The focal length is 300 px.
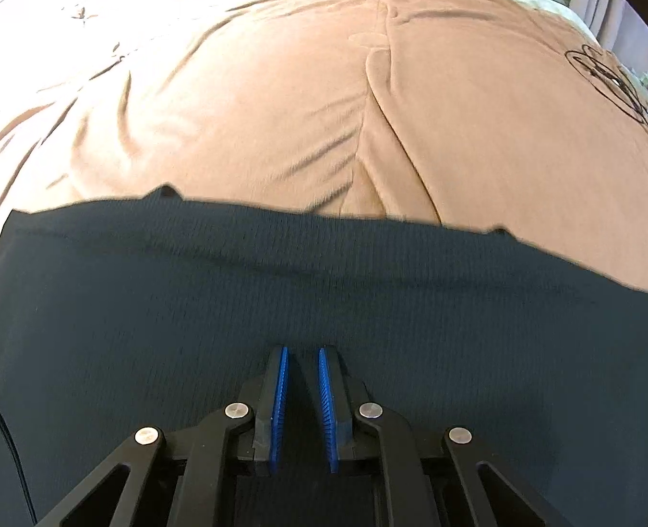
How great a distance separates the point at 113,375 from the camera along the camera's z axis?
0.127 metres

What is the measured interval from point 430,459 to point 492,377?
83 millimetres

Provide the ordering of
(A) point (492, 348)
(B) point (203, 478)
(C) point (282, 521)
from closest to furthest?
(B) point (203, 478)
(C) point (282, 521)
(A) point (492, 348)

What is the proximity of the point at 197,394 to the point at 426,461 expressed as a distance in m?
0.108

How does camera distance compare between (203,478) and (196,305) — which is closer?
(203,478)

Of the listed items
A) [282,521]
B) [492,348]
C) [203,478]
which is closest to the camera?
[203,478]

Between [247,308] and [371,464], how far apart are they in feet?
0.323

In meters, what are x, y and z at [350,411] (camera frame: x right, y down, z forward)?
(0.009, 0.047, 0.088)

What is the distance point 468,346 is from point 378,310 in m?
0.052

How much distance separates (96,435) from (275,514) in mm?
110

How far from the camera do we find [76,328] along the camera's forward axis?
5.36 inches

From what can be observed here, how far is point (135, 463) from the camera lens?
0.055 meters

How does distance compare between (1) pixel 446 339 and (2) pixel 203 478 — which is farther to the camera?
(1) pixel 446 339

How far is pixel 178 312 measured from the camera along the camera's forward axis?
0.143 m

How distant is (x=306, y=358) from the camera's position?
13.7 cm

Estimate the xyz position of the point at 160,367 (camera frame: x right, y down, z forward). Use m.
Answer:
(-0.084, 0.054, 0.131)

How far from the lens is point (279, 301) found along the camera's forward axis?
150mm

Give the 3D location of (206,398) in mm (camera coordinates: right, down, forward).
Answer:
(-56, 65, 126)

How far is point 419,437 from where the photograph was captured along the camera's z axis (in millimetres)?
80

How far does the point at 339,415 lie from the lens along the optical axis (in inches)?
3.35

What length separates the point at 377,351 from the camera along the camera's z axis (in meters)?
0.140

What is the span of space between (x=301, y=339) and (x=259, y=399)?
5.1cm

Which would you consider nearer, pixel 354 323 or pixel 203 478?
pixel 203 478
